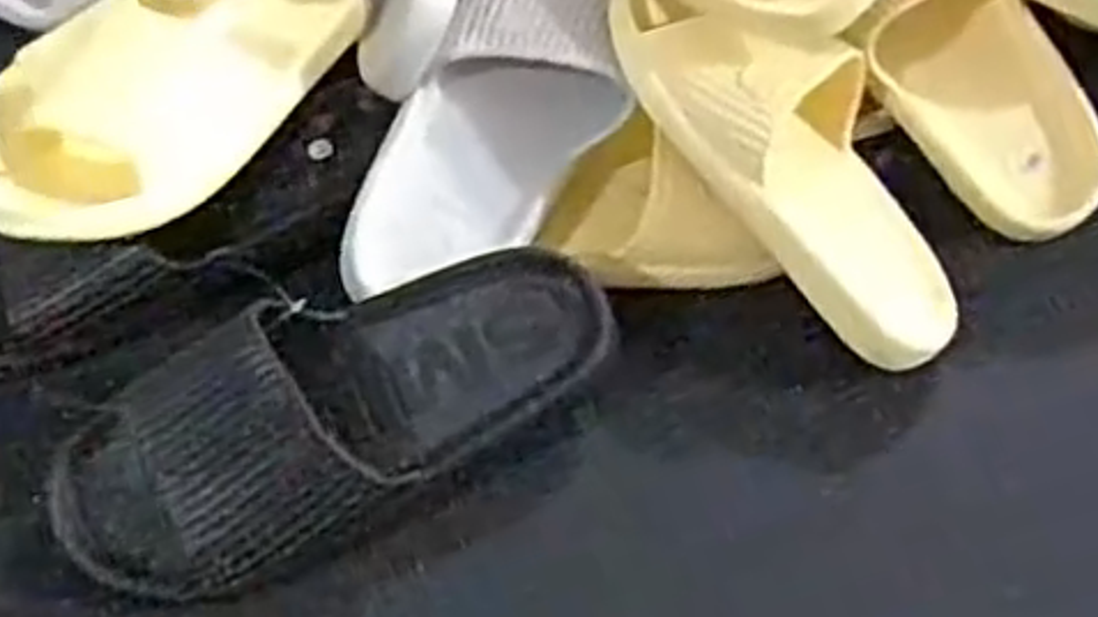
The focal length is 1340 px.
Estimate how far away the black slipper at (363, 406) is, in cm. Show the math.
Opposite edges: (63, 556), (580, 270)
Real span across the view ≈ 29.4 cm
Span in the image = √((580 - 63)² + (556 - 270)²) = 591 px
Distance = focal length · real span / span in the image = 1340 · 29.4 / 591 = 66.7 cm
